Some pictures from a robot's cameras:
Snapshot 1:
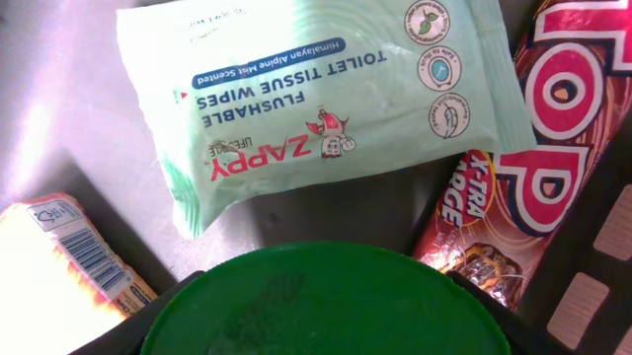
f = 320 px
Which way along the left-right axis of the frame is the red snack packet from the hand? right
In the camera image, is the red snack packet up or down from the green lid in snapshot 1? up
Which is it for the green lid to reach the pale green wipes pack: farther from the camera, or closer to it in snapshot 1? farther
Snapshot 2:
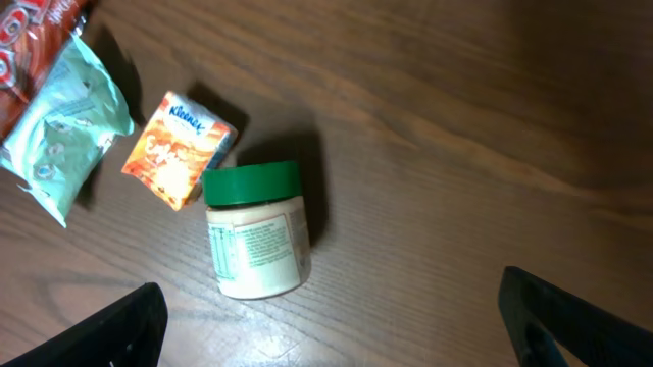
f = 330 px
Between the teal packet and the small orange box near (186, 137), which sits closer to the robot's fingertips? the small orange box
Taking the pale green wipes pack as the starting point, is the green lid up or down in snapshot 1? down
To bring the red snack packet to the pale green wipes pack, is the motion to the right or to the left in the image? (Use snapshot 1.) left
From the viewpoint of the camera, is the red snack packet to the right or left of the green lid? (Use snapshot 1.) right
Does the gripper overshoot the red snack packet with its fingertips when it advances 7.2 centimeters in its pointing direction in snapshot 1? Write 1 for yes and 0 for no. 1
